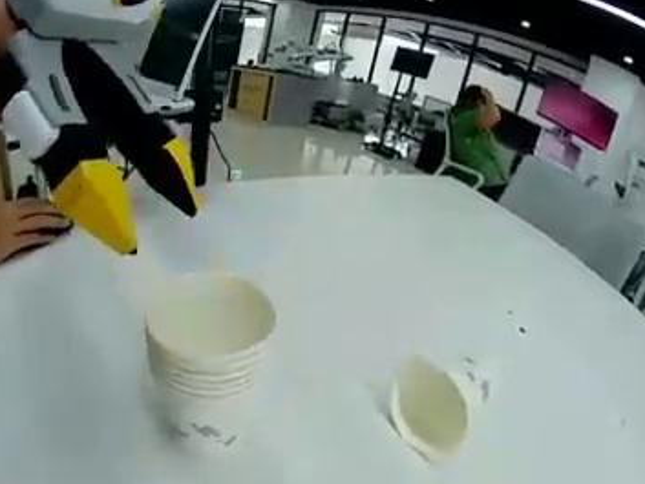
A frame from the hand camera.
Input: Is point 508,205 farther from the camera than point 335,282? Answer yes or no.
Output: Yes
Input: How far into the scene is point 485,336, counting from the camera, in m?
Output: 0.431m
Input: checking depth order, point 265,97 or point 222,231 nearer the camera?
Output: Point 222,231
Input: Can you tell me which is farther away, point 274,236 or point 475,240?
Output: Point 475,240
